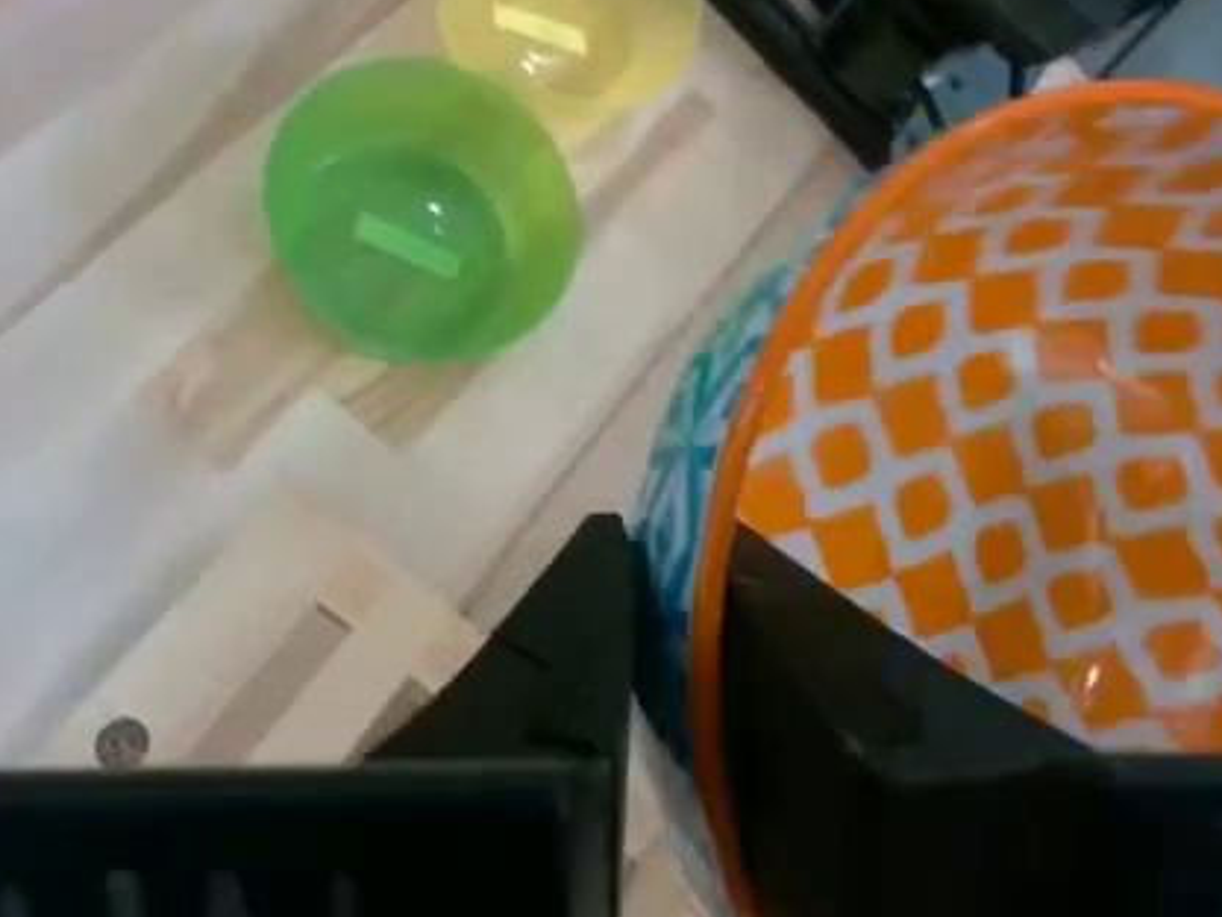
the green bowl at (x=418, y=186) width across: 11.9 cm
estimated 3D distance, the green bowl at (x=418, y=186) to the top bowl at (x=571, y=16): 10.9 cm
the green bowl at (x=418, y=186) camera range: 40.1 cm
